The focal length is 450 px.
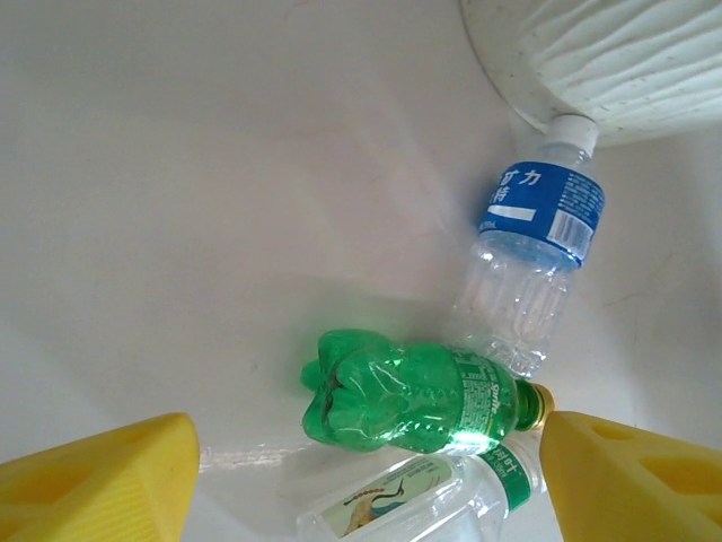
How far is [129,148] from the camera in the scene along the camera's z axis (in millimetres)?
224

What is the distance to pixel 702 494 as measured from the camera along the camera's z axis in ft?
0.22

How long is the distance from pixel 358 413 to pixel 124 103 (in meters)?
0.19

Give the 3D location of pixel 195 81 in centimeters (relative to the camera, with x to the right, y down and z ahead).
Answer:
(-8.8, -10.0, 23.3)

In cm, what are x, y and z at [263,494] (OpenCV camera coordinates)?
(-5.6, 12.8, 25.2)

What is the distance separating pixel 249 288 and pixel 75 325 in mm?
87

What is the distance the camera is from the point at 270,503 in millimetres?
253

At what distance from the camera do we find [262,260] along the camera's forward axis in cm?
24.8

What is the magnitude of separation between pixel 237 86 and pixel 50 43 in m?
0.09

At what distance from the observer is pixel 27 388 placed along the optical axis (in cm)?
21.1

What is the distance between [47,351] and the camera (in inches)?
8.41

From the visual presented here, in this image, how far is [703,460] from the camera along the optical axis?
6.9 cm

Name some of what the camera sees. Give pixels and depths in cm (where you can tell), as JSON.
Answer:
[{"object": "blue label", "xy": [546, 208], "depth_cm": 24.4}, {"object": "green neck band", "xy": [509, 477]}, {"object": "yellow cap", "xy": [544, 405]}]

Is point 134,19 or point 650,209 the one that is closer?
point 134,19

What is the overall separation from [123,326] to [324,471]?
0.14m

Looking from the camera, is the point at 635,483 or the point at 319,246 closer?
the point at 635,483

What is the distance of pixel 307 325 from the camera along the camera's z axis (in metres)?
0.26

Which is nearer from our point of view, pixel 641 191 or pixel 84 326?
pixel 84 326
